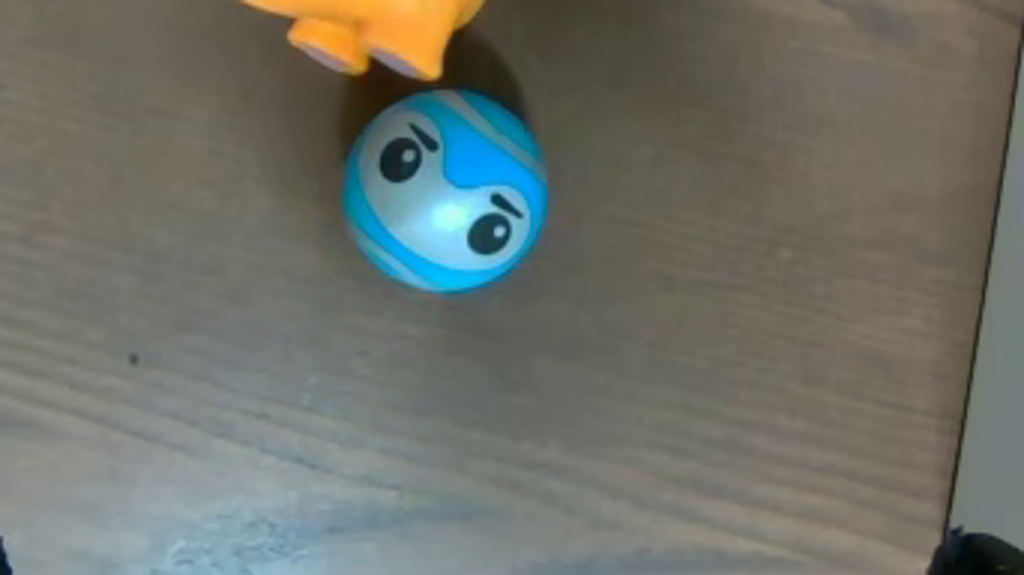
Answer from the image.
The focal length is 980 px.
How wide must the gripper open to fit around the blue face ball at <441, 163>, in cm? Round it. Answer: My estimate is 5 centimetres.
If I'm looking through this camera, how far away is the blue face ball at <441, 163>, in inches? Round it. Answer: Depth: 10 inches.
